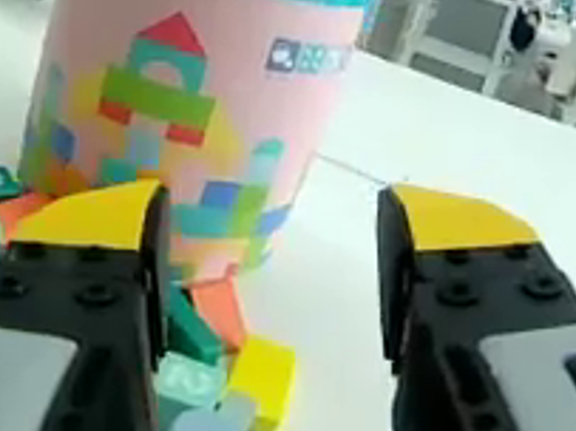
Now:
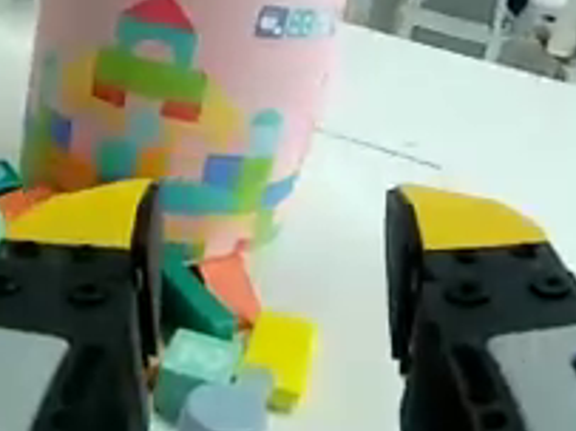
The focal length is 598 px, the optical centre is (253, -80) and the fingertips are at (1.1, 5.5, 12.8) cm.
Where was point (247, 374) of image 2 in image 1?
[231, 401]
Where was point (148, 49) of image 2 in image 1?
[157, 71]
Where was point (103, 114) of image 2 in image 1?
[107, 132]
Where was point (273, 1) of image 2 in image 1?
[286, 34]
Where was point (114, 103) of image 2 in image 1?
[120, 121]
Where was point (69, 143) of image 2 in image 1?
[70, 157]
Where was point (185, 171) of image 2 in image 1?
[184, 195]
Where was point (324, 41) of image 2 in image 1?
[332, 76]
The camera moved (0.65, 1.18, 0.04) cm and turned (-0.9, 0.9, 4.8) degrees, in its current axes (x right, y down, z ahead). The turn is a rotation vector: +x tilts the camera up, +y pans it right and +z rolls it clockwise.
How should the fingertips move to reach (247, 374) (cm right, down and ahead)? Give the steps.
Match in image 1: (231, 401)
Lens distortion: too large to triangulate
Depth by eye ≈ 19.3 cm
Right of the camera ≈ -0.3 cm
Down from the camera ≈ 18.7 cm
Offset = (right, down, depth) - fingertips = (-0.3, 18.7, 19.3) - (1.1, 5.5, 12.8) = (-1.4, 13.2, 6.5) cm
Between the fingers? no
